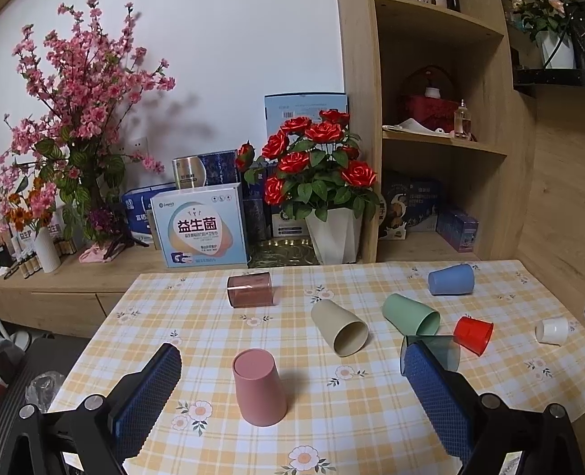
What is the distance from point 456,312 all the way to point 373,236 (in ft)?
0.946

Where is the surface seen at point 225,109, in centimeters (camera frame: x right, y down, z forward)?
(-24.2, -47.2, 91.9)

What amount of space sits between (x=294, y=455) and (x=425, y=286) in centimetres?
50.4

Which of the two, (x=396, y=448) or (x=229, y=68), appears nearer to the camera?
(x=396, y=448)

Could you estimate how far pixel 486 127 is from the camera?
26.47 inches

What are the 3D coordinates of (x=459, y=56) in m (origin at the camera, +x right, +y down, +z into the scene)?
(0.593, -0.671, 0.706)

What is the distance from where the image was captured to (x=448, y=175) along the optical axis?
96.1 cm

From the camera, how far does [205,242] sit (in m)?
0.807

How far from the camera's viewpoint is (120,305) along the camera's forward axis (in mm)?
602

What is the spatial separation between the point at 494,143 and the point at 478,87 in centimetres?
20.6

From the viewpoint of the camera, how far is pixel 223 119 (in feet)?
3.062

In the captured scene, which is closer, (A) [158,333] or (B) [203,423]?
(B) [203,423]

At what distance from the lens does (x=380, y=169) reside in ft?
2.078

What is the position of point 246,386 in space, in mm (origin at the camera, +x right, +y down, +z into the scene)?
(-56, 179, 297)

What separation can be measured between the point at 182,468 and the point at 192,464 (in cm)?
1.6

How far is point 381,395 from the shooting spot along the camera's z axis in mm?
359

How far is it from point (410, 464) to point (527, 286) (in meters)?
0.638

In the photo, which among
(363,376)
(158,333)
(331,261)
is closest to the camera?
(363,376)

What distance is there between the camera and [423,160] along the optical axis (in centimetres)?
94.8

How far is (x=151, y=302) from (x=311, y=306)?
39.3cm

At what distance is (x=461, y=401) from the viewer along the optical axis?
0.211ft

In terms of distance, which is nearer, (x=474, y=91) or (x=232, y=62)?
(x=474, y=91)

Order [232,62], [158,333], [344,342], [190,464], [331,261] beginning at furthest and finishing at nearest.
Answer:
1. [232,62]
2. [331,261]
3. [158,333]
4. [344,342]
5. [190,464]
